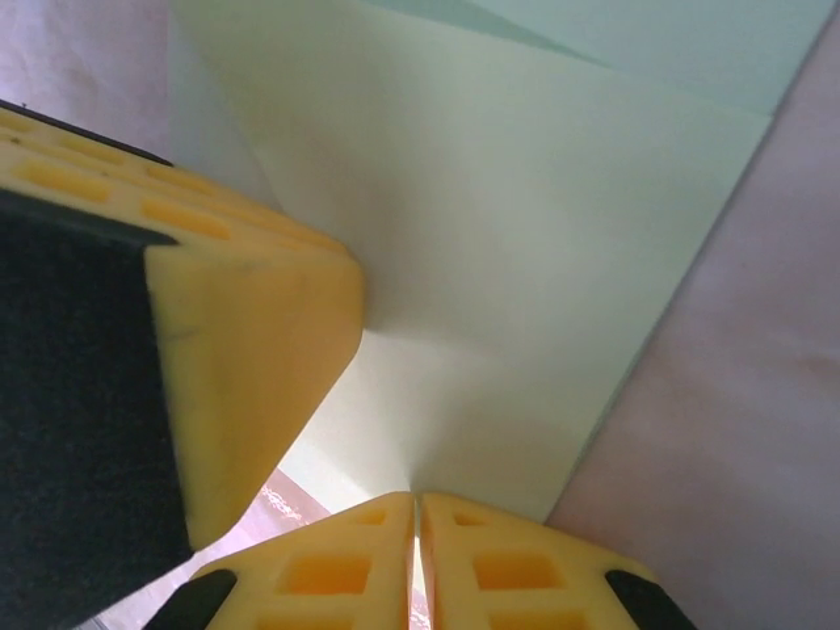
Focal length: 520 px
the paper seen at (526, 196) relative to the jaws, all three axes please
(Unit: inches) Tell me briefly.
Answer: 0.5 inches right, 2.3 inches up and 0.1 inches back from the fingertips.
